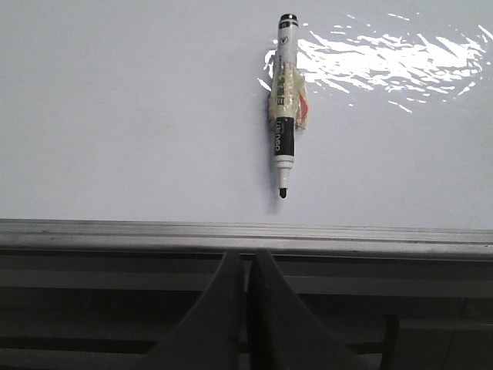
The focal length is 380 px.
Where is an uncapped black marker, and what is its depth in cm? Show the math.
Location: (284, 101)
Edge pixels: (284, 198), (292, 14)
Apparent size = √((292 - 284)² + (198 - 14)²) = 184 px
True size ≈ 13.8 cm
Depth = focal length · true size / apparent size = 380 · 13.8 / 184 = 28.5 cm
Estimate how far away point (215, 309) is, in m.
0.080
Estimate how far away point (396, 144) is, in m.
0.303
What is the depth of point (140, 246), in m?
0.277
